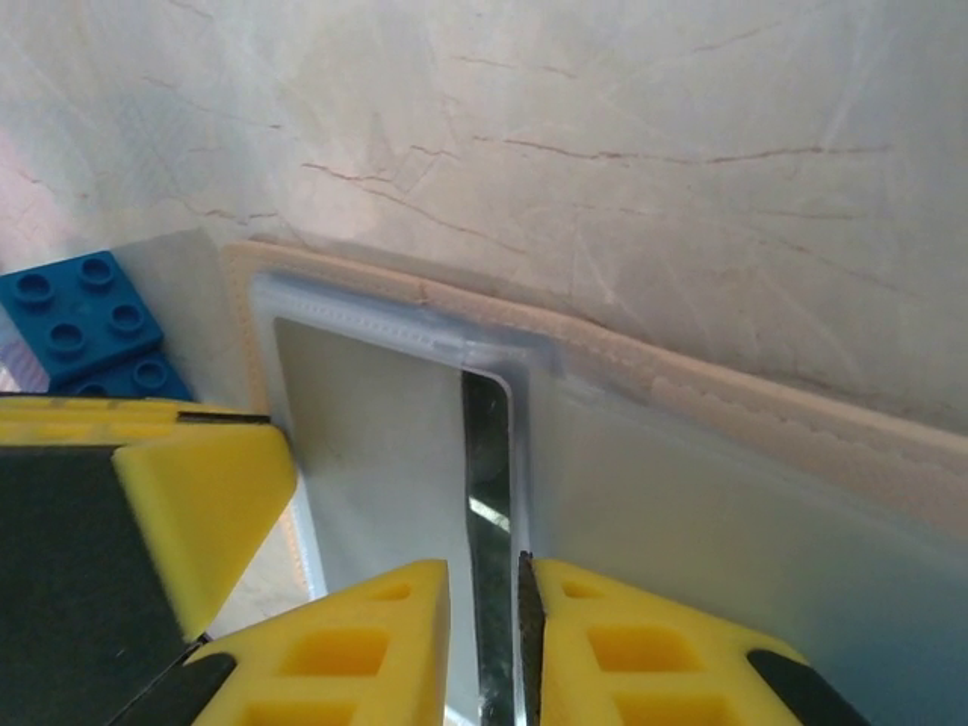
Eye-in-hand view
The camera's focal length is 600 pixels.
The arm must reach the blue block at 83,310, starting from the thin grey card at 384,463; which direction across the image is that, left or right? left
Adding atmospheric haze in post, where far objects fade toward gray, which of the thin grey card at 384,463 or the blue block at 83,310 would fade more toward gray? the blue block
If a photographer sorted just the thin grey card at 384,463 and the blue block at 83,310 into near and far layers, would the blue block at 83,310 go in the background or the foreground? the background
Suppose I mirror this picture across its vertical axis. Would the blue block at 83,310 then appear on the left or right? right
